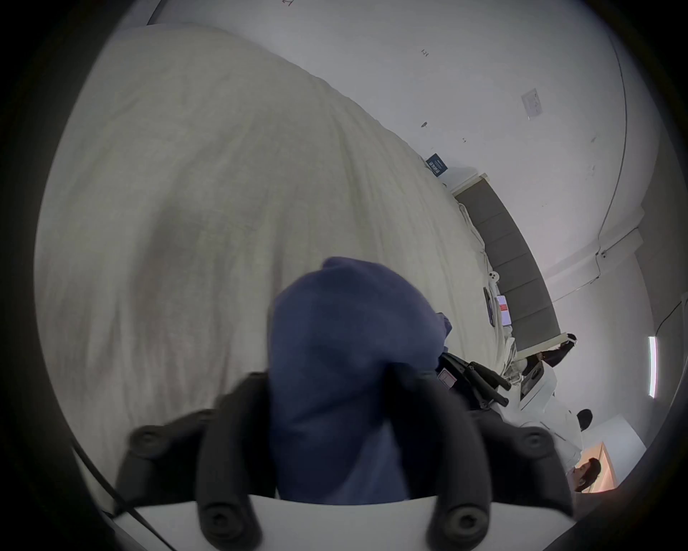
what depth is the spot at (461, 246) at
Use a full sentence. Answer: From the lens, the spot at (461, 246) is about 25.1 in away.
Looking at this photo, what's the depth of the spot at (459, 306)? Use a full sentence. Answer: From where the picture was taken, the spot at (459, 306) is about 15.4 in away.
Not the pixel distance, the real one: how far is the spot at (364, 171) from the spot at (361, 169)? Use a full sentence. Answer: Going straight from the spot at (364, 171) to the spot at (361, 169) covers 0.3 in.
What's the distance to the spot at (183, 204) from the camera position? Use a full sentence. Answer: In this image, the depth of the spot at (183, 204) is roughly 3.9 in.
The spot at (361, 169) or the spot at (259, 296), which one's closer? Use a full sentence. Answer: Comparing how far the spot at (259, 296) and the spot at (361, 169) are from the camera, the nearer is the spot at (259, 296).
